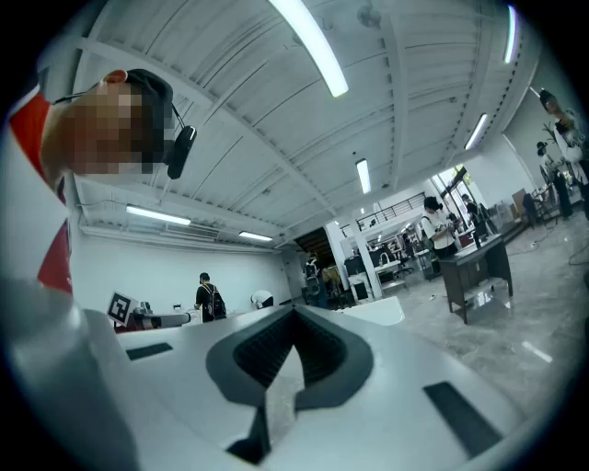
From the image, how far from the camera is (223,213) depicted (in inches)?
107.76

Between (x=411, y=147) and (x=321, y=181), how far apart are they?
2.195 m

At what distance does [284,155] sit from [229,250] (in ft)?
11.491

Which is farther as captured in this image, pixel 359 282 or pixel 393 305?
pixel 359 282

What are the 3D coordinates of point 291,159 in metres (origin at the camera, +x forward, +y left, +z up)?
(2.111, 0.086, 1.274)

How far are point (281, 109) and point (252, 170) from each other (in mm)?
1063

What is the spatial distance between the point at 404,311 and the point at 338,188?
3.005 meters

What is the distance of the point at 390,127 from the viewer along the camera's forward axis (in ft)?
5.607

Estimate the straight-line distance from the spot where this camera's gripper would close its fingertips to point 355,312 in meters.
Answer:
1.800

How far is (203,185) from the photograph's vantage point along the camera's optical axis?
2033 millimetres

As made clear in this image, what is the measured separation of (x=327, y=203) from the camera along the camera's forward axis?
11.455 feet

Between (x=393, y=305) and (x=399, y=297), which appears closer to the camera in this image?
(x=393, y=305)

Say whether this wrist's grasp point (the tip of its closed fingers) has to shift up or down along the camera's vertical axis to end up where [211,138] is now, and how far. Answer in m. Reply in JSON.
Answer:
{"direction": "up", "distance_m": 1.291}

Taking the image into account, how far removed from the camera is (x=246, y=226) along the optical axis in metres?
3.784

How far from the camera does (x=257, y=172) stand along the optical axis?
216.6 centimetres

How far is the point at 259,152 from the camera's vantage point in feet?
5.938

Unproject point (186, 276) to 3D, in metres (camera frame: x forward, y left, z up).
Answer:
(2.964, 2.844, -1.026)

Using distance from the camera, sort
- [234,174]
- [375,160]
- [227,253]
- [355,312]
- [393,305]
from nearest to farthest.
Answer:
[393,305], [355,312], [234,174], [375,160], [227,253]

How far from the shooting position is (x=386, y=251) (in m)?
3.732

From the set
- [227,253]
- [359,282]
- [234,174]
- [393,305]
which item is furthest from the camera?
[227,253]

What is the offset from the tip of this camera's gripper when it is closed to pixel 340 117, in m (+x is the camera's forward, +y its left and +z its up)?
(1.413, -0.622, 1.709)

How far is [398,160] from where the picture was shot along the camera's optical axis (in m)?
2.318

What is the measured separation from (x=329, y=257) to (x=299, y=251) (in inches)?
47.92

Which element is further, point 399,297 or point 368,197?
point 368,197

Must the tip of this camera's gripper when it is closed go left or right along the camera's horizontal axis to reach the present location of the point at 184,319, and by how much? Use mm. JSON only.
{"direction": "left", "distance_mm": 261}

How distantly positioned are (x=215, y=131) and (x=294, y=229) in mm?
3761

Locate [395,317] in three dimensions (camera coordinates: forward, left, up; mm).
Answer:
(997, -897, -737)
